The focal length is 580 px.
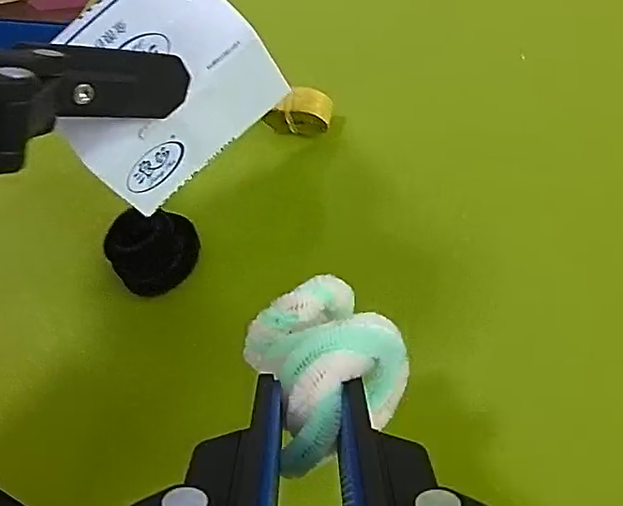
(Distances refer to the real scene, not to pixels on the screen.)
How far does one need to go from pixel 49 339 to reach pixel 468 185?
18.9 cm

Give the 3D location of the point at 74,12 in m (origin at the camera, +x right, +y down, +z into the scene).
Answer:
(-0.471, -0.479, 1.010)

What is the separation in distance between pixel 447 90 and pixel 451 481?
15.9cm

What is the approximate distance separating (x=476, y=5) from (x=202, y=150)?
16.5 cm

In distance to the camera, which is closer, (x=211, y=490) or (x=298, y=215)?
(x=211, y=490)

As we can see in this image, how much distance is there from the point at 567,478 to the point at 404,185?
0.126 meters

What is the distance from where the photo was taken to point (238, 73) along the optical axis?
17.2 cm

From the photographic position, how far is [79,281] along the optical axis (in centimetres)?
24.3

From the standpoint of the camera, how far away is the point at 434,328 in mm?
197

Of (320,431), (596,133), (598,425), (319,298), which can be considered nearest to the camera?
(320,431)

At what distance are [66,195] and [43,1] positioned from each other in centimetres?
96.6

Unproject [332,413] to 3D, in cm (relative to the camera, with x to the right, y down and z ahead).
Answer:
(0.4, 3.2, 11.1)

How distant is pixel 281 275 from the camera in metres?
0.220

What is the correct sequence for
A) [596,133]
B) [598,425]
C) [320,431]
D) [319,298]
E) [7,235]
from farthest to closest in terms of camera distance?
[7,235], [596,133], [598,425], [319,298], [320,431]

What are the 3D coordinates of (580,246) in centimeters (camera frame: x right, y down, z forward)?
(9.9, -0.2, 19.6)

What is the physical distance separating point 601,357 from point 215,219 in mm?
160

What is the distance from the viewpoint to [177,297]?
0.227m

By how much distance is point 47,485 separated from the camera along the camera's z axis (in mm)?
205

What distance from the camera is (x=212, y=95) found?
0.172 metres

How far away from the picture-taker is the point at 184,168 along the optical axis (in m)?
0.181

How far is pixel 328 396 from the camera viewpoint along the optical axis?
0.112m

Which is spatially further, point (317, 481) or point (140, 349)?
point (140, 349)

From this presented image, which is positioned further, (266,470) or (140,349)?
(140,349)
